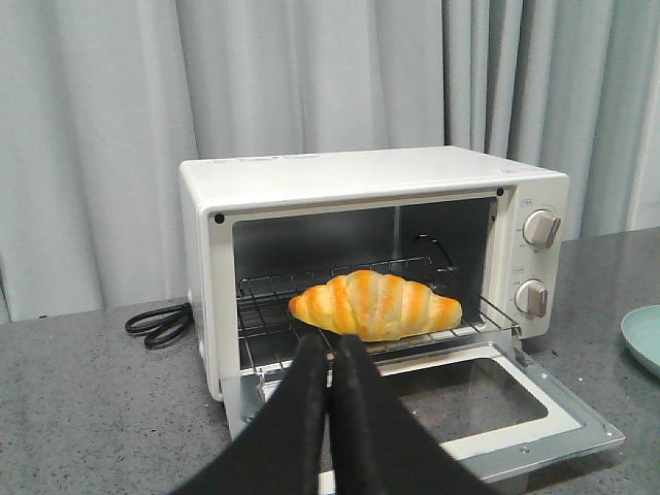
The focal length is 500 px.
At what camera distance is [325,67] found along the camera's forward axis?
0.72 metres

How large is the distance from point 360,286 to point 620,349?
333mm

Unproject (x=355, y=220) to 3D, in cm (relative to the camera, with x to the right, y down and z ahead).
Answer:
(3.4, -0.6, 71.2)

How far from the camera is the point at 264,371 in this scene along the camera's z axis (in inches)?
18.11

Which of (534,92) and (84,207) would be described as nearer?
(84,207)

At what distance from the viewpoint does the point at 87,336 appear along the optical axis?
2.011ft

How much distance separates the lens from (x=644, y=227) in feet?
3.30

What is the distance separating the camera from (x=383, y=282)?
1.496 feet

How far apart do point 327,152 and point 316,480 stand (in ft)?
2.27

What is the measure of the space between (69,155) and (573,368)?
0.64m

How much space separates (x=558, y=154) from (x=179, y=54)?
656 mm

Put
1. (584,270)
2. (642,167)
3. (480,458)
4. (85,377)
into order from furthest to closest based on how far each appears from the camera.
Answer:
(642,167)
(584,270)
(85,377)
(480,458)

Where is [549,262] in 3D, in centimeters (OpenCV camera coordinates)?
(22.7, 3.9, 52.8)

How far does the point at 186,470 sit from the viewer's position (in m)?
0.41

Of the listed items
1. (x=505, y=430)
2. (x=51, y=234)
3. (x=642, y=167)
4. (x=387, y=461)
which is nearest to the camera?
(x=387, y=461)

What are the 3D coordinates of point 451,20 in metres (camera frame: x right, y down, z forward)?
(0.183, -0.311, 0.774)

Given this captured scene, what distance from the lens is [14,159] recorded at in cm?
60.5

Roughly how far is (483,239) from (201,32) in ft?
1.46

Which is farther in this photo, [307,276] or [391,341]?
[307,276]

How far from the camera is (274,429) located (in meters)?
0.07

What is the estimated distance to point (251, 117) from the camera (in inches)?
27.20

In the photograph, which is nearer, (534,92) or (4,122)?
(4,122)

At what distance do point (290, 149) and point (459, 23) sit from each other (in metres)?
0.32
